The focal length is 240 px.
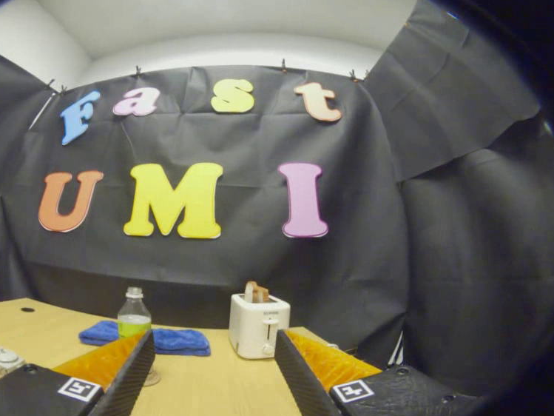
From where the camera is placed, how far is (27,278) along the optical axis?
1.776ft

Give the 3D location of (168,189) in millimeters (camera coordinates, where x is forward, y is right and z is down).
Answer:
(797, -391, -82)

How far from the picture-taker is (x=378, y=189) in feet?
2.870

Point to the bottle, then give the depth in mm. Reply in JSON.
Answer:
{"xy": [133, 316], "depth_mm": 307}

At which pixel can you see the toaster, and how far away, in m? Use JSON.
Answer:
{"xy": [258, 323], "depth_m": 0.484}

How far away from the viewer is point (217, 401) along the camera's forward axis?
26.6 centimetres

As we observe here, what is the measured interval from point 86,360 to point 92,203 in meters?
0.919

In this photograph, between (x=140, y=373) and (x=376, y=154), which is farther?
(x=376, y=154)

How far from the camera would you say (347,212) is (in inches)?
33.34

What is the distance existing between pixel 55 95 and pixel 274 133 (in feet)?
5.281

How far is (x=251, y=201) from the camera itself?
2.711 ft

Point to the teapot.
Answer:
[4, 360]

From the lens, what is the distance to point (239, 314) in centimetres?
53.3

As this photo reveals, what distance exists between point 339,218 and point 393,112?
2.145 ft

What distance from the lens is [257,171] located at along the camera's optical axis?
2.873ft

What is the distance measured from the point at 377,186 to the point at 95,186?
1137 mm

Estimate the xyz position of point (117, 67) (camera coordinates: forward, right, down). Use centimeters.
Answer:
(114.2, -103.0, -122.6)

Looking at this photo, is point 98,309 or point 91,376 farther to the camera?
point 98,309

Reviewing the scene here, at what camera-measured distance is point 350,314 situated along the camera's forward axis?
73.9 centimetres

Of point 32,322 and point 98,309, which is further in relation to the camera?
point 98,309
